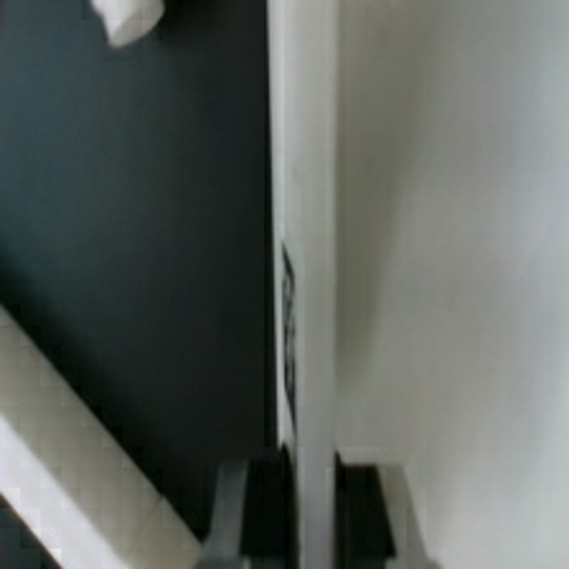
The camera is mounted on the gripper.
How far away does point column 151, row 295 sit from the point where this was shot?
Answer: 7.0 inches
Estimate the distance that separates point column 140, row 34 and point column 64, row 74.
Answer: 1.7 inches
From the camera, how far is point column 115, row 532?
Answer: 6.7 inches
the camera and point column 140, row 34 less than 8 inches apart?
Answer: yes
Quick check: how far is point column 392, row 194 from point column 168, row 285?
Answer: 4.4 inches
Compute the depth of point column 392, row 194 in camera coordinates.
Answer: 3.6 inches
What distance separates point column 64, row 74 from the camera?
Answer: 6.7 inches
